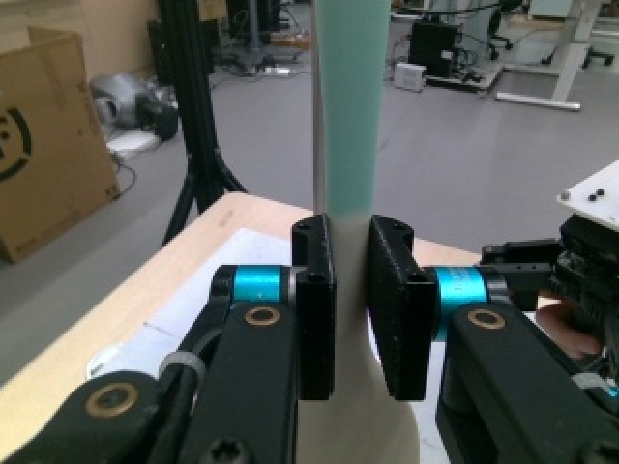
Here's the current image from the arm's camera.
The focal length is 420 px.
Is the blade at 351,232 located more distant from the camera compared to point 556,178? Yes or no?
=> No.
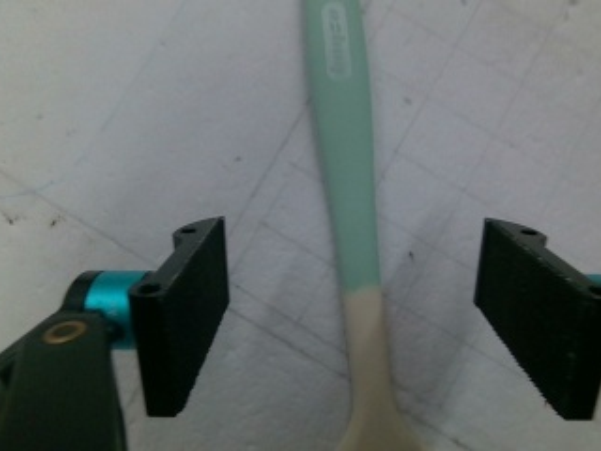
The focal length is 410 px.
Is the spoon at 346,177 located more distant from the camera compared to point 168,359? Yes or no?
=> Yes.
